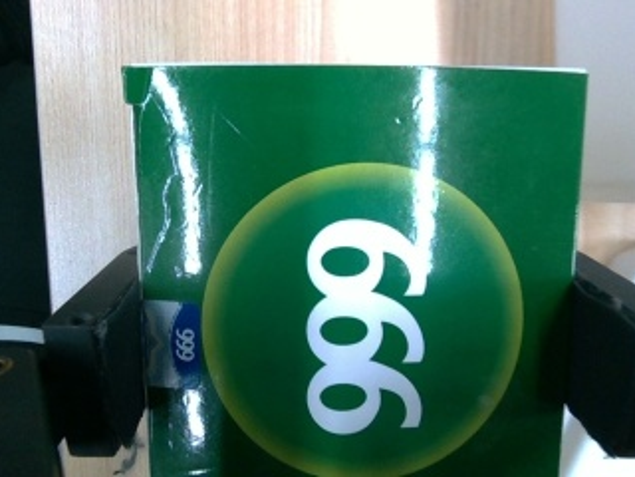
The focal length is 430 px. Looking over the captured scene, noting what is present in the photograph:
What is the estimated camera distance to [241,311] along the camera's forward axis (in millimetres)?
76

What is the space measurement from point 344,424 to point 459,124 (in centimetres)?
5.7

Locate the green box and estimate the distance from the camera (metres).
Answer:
(358,259), 0.075 metres

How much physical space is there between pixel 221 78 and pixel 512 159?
0.051 meters

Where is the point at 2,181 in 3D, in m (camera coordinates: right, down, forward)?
(-0.198, -0.036, 0.266)

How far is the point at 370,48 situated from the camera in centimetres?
18.4

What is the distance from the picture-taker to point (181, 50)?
17.5 centimetres

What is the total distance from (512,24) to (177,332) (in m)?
0.193

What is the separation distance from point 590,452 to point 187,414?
20.3 cm

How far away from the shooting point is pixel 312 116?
71mm

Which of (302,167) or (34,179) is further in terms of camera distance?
(34,179)

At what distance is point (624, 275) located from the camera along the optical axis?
0.198 metres

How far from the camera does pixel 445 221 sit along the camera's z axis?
7.5 centimetres

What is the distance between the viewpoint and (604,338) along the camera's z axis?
0.072 m

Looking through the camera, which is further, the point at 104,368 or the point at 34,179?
the point at 34,179

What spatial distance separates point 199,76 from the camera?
0.070m

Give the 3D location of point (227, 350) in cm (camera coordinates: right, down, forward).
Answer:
(-1.6, 2.0, 7.7)

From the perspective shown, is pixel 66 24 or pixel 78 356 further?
pixel 66 24
